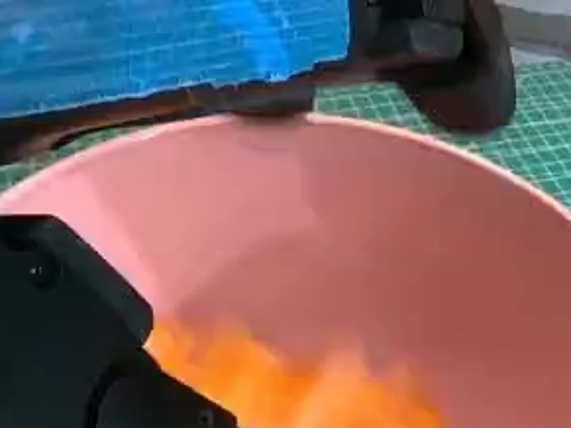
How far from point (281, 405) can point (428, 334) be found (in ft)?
0.178

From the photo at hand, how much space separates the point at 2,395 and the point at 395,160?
0.573 feet

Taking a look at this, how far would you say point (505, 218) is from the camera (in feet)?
0.755

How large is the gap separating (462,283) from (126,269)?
0.105m

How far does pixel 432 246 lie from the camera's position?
246 millimetres

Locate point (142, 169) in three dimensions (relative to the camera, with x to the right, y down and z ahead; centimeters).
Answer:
(-4.2, -1.3, 23.1)

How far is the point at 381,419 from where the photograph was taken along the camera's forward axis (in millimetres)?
257

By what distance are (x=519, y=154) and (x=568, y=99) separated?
0.198ft

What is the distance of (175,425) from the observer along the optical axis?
0.320 feet

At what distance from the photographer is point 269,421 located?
0.836ft

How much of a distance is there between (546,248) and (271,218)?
8.8cm

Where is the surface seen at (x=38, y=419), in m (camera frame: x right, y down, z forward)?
(-0.026, 0.022, 0.085)

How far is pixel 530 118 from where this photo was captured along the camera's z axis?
1.284 ft

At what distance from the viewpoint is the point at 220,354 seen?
263 millimetres

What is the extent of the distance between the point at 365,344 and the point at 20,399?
191mm

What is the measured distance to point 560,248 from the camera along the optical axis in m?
0.219

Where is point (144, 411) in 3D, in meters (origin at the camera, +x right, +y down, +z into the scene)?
(-0.017, 0.023, 0.094)

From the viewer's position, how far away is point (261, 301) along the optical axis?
0.264 meters
